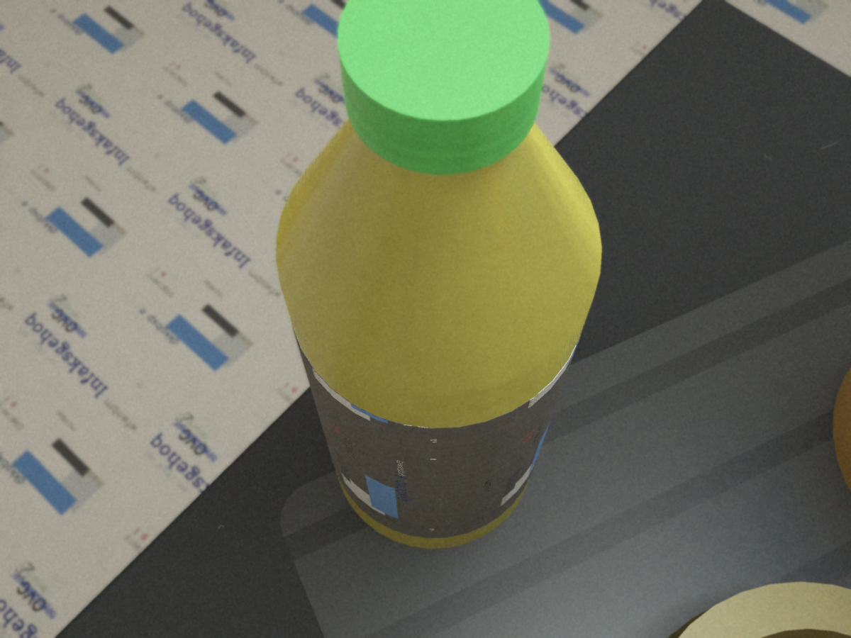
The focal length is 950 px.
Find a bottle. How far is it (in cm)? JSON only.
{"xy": [438, 266], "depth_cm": 15.6}
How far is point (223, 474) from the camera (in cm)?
30.5
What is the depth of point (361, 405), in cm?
19.1
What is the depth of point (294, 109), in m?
1.425
